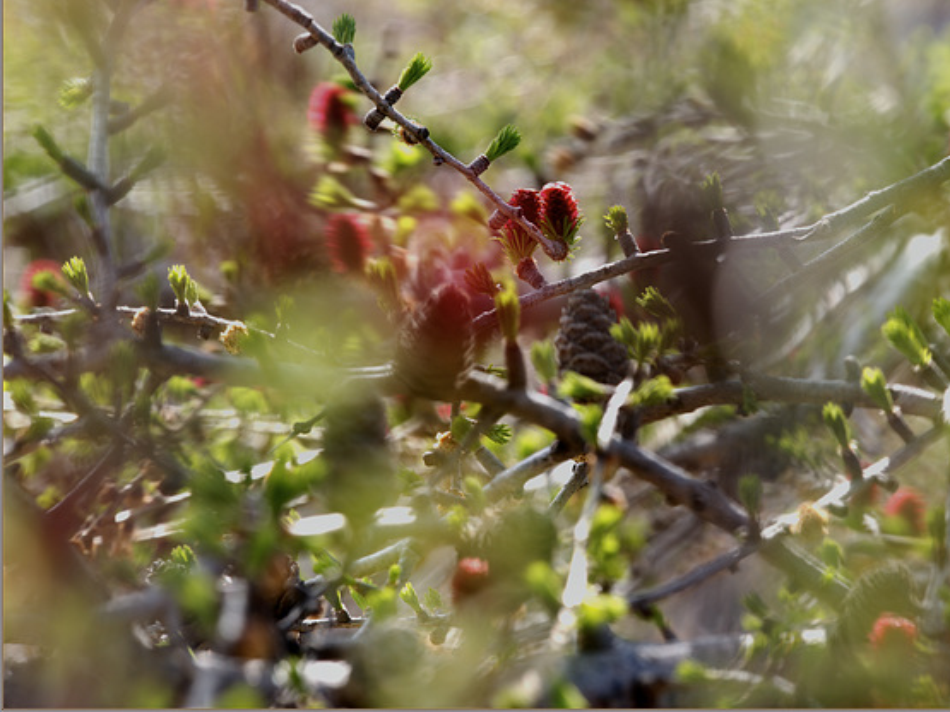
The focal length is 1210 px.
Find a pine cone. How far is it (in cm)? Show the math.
Location: (435, 344)
Opposite edges: (420, 394), (454, 284)
Span in pixels = √((454 − 420)² + (394 − 284)²) = 115 px
True span ≈ 1.8 cm
Depth = focal length × true span / span in pixels = 1210 × 1.8 / 115 = 18.9 cm
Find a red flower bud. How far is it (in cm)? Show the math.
Location: (560, 214)
Opposite edges: (553, 182), (565, 257)
Span in pixels = √((565 − 553)² + (257 − 182)²) = 76 px
True span ≈ 1.4 cm
Depth = focal length × true span / span in pixels = 1210 × 1.4 / 76 = 22.3 cm
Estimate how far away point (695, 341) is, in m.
0.25
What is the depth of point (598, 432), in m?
0.18
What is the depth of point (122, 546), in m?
0.25
